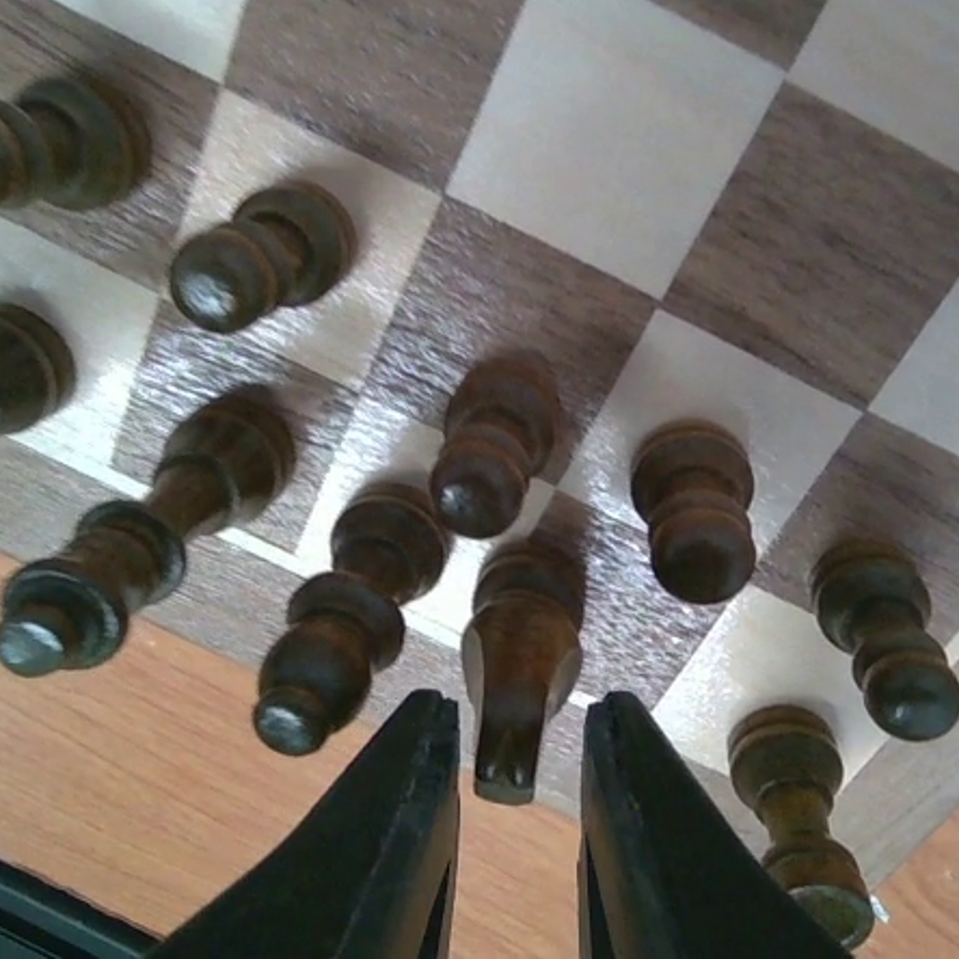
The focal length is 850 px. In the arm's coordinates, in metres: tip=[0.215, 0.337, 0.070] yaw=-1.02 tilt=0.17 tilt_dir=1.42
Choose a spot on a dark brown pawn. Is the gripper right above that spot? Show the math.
Dark brown pawn: pixel (694, 482)
Where the gripper would land: (530, 724)
Error right in the picture ≈ 0.018 m
Error up in the picture ≈ 0.022 m
Picture right, in the arm's axes = (cos(yaw), sin(yaw)) = (cos(-1.02), sin(-1.02)) = (0.523, -0.852)
Picture up, in the arm's axes = (-sin(yaw), cos(yaw)) = (0.852, 0.523)
Move = error right · picture right + error up · picture up = 0.018 · (0.523, -0.852) + 0.022 · (0.852, 0.523) = (0.028, -0.004) m
Goal = tip + move = (0.215, 0.337) + (0.028, -0.004) = (0.243, 0.333) m
Distance to move = √(0.028² + (-0.004)²) = 0.028 m
Lined up (within 0.02 m)? 0.028 ≥ 0.02, so no
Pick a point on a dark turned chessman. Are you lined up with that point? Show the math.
Dark turned chessman: pixel (70, 603)
Where the gripper would land: (530, 724)
Error right in the picture ≈ -0.043 m
Error up in the picture ≈ 0.020 m
Picture right, in the arm's axes = (cos(yaw), sin(yaw)) = (cos(-1.02), sin(-1.02)) = (0.523, -0.852)
Picture up, in the arm's axes = (-sin(yaw), cos(yaw)) = (0.852, 0.523)
Move = error right · picture right + error up · picture up = -0.043 · (0.523, -0.852) + 0.020 · (0.852, 0.523) = (-0.005, 0.047) m
Goal = tip + move = (0.215, 0.337) + (-0.005, 0.047) = (0.210, 0.384) m
Distance to move = √((-0.005)² + 0.047²) = 0.047 m
Lined up (within 0.02 m)? 0.047 ≥ 0.02, so no
